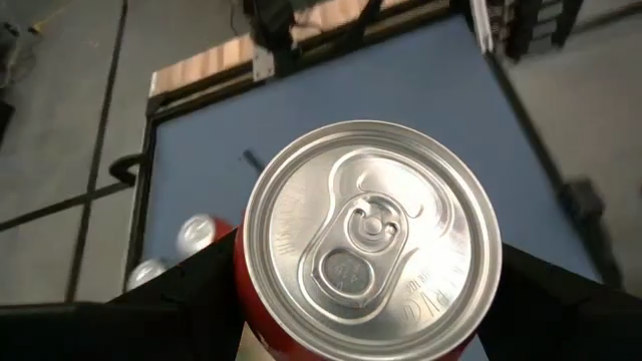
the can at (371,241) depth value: 0.071 metres
